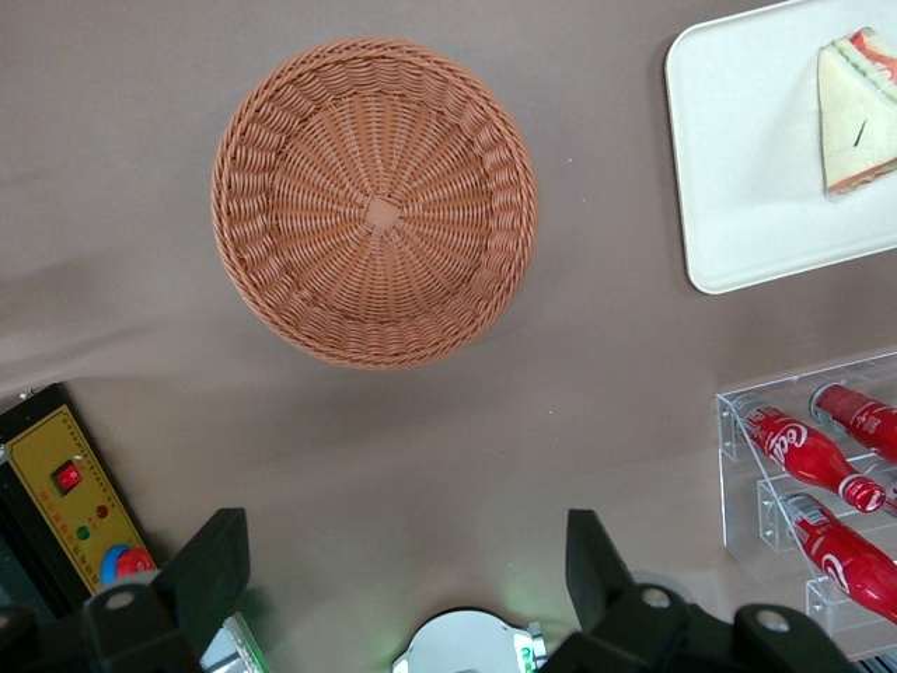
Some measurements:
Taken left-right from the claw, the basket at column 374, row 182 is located 6.0 centimeters left.
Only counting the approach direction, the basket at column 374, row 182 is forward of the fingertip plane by 38.6 centimeters.
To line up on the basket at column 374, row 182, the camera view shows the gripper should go up.
